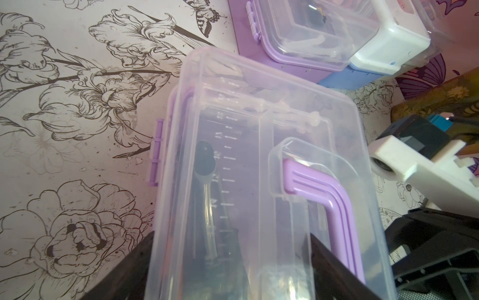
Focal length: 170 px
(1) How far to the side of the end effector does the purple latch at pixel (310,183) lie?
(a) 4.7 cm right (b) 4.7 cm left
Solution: (a)
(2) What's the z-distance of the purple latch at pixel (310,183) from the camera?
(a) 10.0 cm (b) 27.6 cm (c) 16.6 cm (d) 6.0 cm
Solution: (a)
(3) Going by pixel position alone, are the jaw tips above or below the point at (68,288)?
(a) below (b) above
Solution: (b)
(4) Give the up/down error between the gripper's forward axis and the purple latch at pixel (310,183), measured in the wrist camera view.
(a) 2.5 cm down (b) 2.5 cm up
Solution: (b)
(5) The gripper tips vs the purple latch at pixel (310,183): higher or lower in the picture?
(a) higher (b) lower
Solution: (b)
